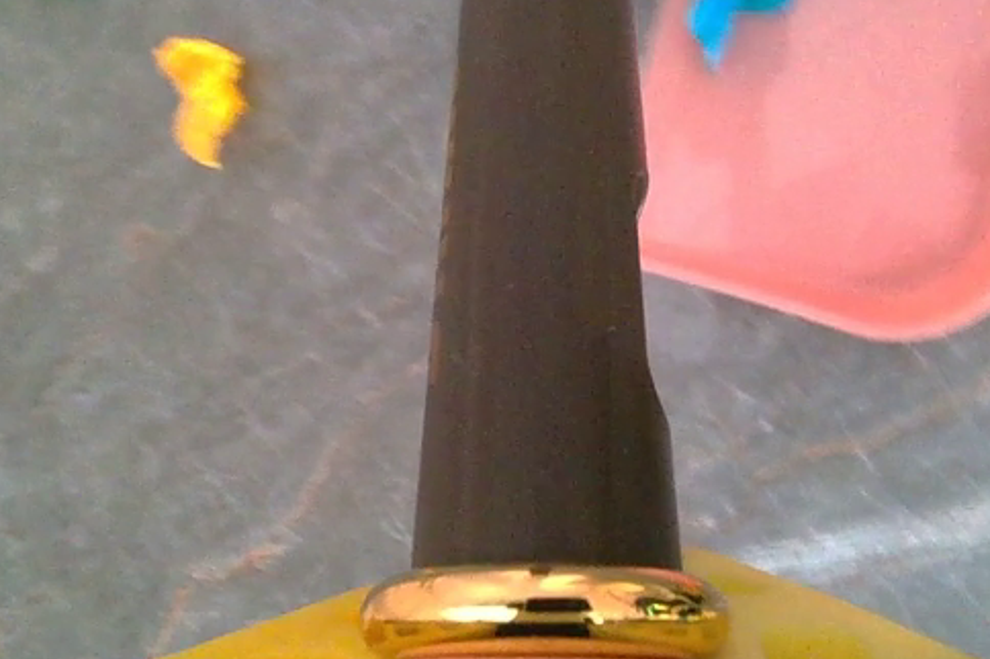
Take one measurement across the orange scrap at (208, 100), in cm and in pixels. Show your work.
Real size ~ 4.7 cm
Edge pixels: (193, 37), (222, 152)
Size in pixels = sqrt((222 - 193)**2 + (152 - 37)**2) = 119 px
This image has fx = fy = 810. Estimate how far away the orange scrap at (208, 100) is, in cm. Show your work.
Depth = focal length * real size / size in pixels = 810 * 4.7 / 119 = 32.0 cm
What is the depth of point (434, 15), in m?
0.299
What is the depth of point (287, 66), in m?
0.322
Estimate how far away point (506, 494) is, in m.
0.063
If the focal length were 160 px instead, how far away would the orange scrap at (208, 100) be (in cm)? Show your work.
Depth = focal length * real size / size in pixels = 160 * 4.7 / 119 = 6.3 cm
